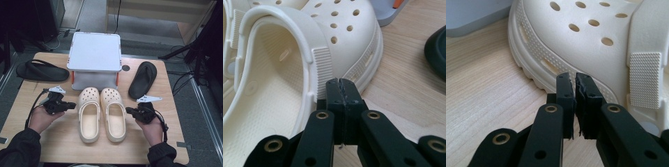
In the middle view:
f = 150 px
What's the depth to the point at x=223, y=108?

16.4cm

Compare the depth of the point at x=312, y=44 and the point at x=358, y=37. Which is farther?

the point at x=358, y=37

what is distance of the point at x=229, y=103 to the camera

16.7cm

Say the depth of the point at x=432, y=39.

16.9cm

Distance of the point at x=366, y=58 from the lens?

15.7cm

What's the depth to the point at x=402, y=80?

17.7cm

